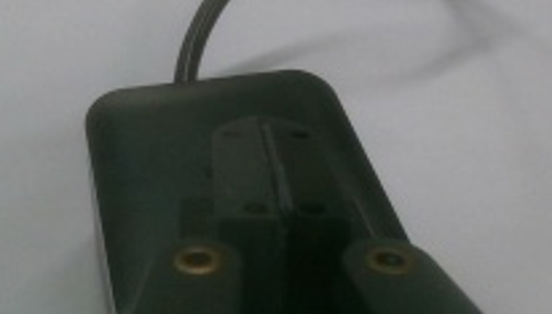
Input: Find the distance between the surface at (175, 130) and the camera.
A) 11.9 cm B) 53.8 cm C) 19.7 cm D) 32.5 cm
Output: A)
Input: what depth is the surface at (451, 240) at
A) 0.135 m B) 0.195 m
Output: B)
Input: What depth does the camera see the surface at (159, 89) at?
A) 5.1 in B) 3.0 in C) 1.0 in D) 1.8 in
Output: A)
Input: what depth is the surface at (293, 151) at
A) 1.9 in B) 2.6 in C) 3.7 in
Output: C)
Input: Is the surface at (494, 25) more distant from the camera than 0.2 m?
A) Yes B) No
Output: A)
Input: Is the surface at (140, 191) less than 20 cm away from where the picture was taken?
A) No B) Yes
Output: B)
